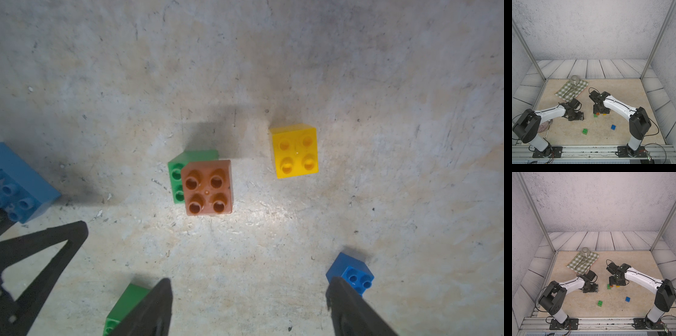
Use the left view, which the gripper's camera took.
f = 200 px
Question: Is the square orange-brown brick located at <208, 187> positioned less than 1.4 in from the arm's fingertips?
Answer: No

